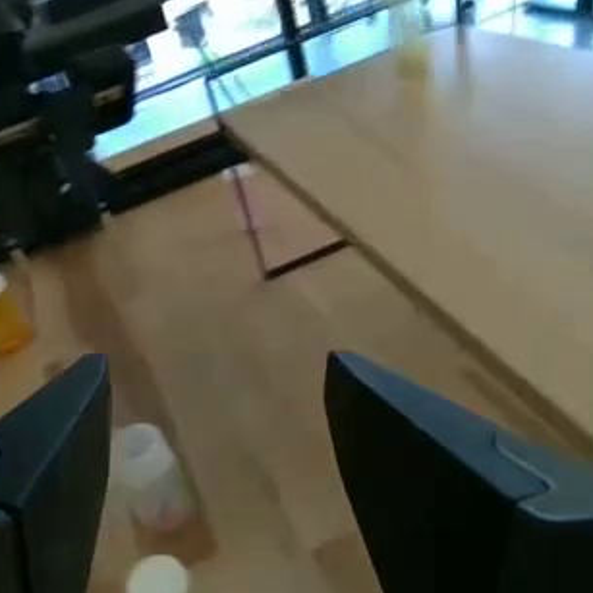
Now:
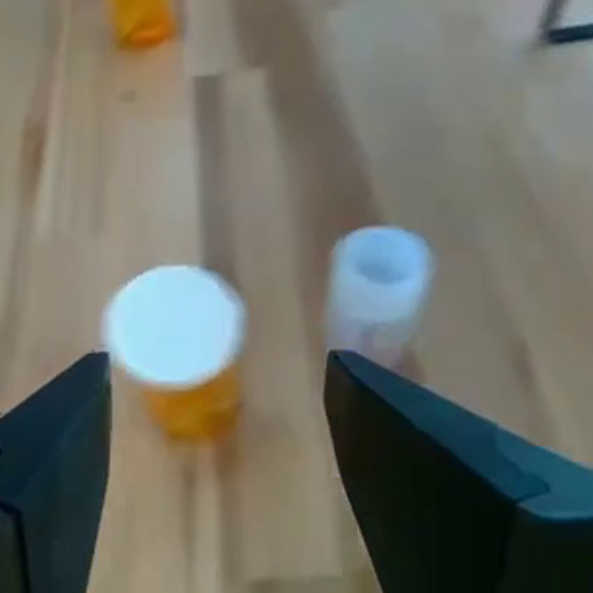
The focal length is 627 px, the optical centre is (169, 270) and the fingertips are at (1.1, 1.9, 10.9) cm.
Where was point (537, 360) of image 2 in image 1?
[281, 488]
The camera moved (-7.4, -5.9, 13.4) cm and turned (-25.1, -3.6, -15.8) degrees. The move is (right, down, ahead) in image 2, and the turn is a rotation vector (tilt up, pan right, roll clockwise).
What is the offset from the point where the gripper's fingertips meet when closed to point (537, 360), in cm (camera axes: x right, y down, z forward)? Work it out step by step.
Match in image 1: (281, 488)
Lens distortion: small
With the camera's turn undone = (281, 488) rotated by (25.1, 3.6, 15.8) degrees = (290, 235)
Parallax in x = 290 - 537 = -247 px
Pixels from centre = 290 - 169 = 121 px
Depth = (focal length * move right - pixels from centre * move ahead) / parallax = (627 * (-7.4) - 121 * 13.4) / (-247) = (-4639.8 - 1621.4) / (-247) = -6261.2 / (-247) = 25.3 cm
Right of the camera ~ 15.0 cm
Down from the camera ~ 3.7 cm
Offset = (right, down, depth) - fingertips = (15.0, 3.7, 25.3) - (1.1, 1.9, 10.9) = (13.9, 1.8, 14.4) cm
Would the fingertips close on that exact spot? no
